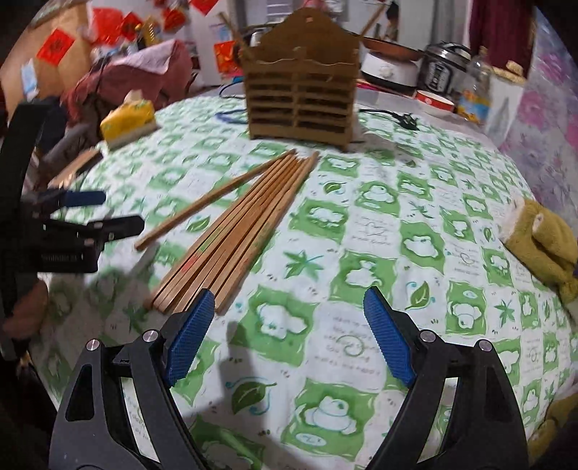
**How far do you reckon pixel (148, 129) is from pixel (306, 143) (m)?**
Approx. 0.334 meters

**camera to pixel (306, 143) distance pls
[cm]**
Approx. 28.5 centimeters

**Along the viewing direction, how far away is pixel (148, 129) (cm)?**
Approx. 35.7 centimeters

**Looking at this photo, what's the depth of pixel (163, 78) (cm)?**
Approx. 123.9 centimeters

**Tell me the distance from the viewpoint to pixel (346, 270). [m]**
Approx. 0.151 meters

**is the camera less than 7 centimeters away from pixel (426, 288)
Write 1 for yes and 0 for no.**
0

